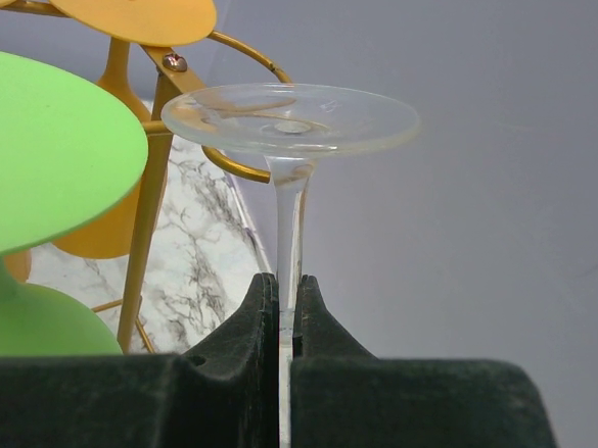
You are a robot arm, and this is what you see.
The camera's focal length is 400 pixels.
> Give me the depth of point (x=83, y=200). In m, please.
0.077 metres
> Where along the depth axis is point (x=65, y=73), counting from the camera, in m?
0.105 metres
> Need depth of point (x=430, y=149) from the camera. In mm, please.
325 millimetres
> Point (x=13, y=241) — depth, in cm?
6.5 centimetres
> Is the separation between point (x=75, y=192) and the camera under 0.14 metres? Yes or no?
yes
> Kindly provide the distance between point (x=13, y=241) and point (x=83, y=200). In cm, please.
1.4 centimetres
